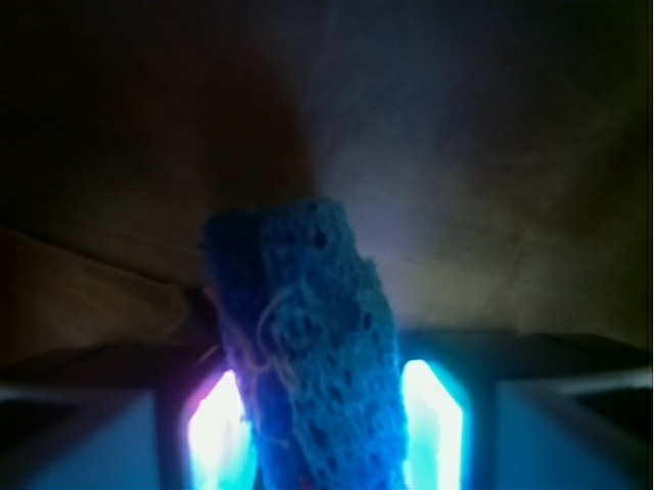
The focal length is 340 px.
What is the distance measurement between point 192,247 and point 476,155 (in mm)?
58

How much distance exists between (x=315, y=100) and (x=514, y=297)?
0.057 meters

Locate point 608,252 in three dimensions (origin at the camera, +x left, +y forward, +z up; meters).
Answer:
(-0.068, 0.072, -0.001)

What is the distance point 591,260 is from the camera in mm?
71

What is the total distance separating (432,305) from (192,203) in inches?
2.01

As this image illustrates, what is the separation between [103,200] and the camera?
0.061 meters

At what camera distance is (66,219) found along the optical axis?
0.060m

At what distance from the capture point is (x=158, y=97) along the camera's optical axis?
5.9 cm

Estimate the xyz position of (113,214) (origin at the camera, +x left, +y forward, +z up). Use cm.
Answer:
(3.7, 6.1, 0.7)

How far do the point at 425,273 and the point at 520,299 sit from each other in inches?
0.89

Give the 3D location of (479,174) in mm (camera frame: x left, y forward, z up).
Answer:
(-33, 65, 15)

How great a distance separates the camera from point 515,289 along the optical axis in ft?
0.228

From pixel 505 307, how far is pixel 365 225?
0.115 ft

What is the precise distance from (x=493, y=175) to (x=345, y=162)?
0.030m

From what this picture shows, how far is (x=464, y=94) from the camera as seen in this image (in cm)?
6.1

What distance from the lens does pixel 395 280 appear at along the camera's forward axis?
0.219ft

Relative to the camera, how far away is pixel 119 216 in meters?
0.061

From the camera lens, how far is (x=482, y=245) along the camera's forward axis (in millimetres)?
68
